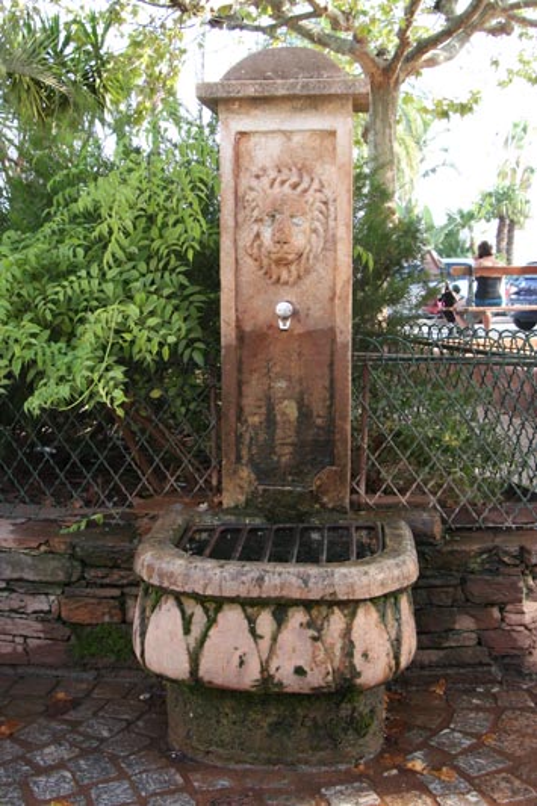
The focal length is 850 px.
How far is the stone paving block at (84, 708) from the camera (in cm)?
333.0
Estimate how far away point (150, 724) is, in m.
3.22
